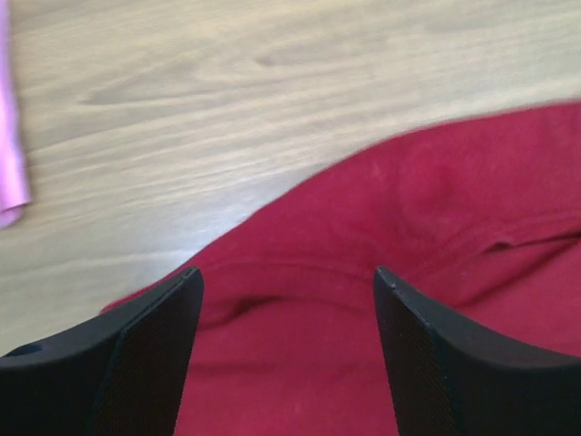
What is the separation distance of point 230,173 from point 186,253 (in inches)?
2.38

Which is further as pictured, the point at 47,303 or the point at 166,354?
the point at 47,303

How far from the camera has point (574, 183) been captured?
0.805ft

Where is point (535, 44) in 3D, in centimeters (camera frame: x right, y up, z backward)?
(16.3, 11.5, -26.0)

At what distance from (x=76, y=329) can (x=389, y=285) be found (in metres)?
0.09

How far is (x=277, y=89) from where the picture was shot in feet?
0.89

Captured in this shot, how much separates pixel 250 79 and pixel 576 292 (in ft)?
0.82

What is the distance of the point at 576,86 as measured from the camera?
0.841 feet

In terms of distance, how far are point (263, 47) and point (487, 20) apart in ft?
0.50

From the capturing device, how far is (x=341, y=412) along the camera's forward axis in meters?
0.25

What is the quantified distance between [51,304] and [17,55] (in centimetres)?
17.5

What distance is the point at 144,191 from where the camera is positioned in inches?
10.73

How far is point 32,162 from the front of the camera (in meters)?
0.28

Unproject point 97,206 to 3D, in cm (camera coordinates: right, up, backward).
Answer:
(-13.1, 0.8, -27.4)

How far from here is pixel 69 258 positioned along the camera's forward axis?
0.897 ft

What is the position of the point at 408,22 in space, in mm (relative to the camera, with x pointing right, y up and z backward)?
(80, 132, -268)

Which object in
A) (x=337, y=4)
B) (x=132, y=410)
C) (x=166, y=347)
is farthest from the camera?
(x=337, y=4)

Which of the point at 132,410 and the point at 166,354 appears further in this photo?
the point at 166,354

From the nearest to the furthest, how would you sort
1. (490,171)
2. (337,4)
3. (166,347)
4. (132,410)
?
(132,410), (166,347), (490,171), (337,4)

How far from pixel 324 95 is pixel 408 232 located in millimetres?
106

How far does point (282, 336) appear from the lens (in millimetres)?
257

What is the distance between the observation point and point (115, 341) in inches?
3.24

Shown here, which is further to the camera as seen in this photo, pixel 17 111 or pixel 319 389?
pixel 17 111
